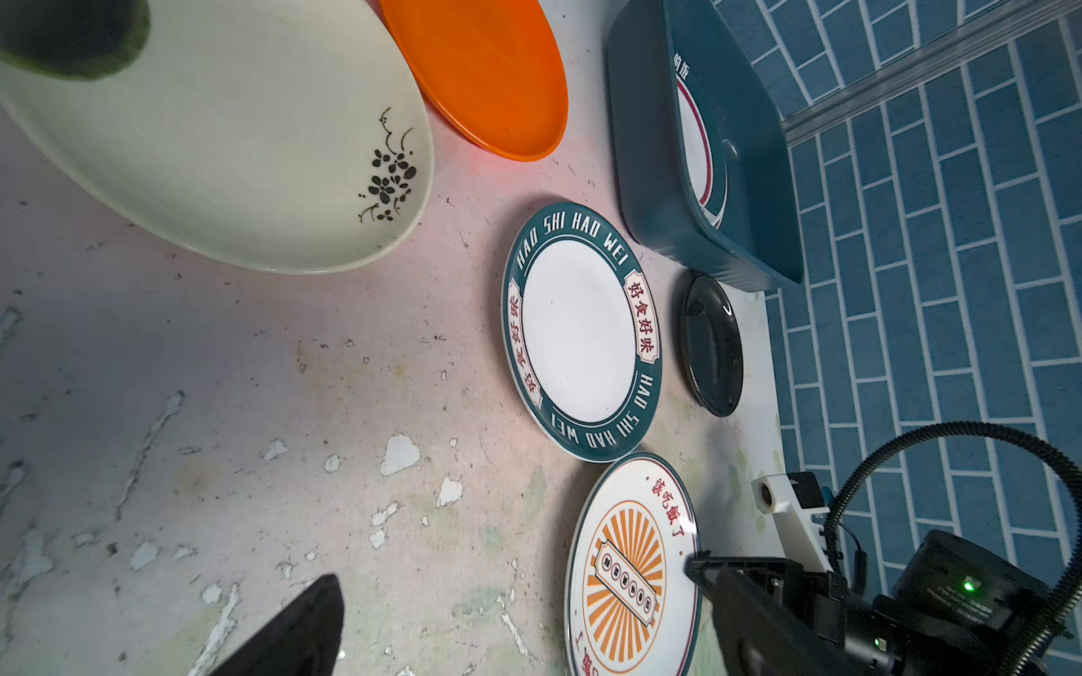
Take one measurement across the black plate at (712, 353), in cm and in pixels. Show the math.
True span ≈ 14.7 cm
Edges: (704, 275), (716, 414)
Span in pixels = sqrt((716 - 704)^2 + (414 - 275)^2) = 140 px
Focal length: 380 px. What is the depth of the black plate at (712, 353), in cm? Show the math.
Distance from the camera = focal length * true span / span in pixels = 380 * 14.7 / 140 = 39.9 cm
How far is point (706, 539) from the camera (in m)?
0.40
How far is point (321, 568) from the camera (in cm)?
16.6
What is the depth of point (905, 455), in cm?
54.7
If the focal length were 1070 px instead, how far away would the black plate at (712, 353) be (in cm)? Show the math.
Distance from the camera = focal length * true span / span in pixels = 1070 * 14.7 / 140 = 112.3 cm
